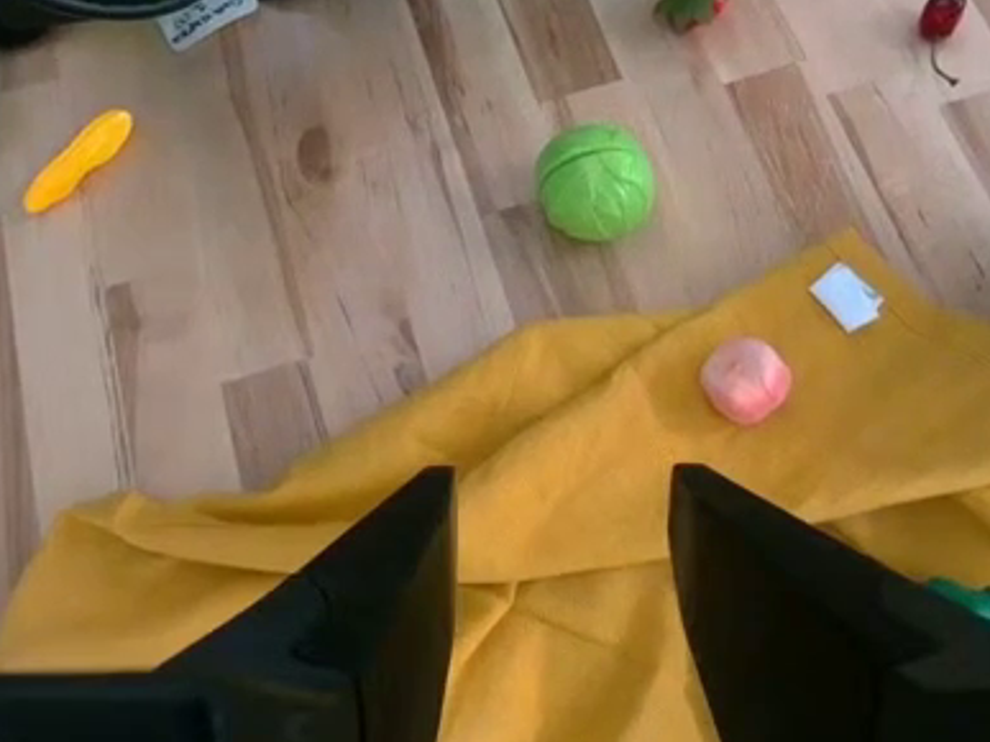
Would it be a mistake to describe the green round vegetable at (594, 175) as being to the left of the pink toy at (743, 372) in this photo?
No.

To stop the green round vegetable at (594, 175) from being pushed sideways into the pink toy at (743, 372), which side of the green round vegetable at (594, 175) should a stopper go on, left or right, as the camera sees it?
Right.

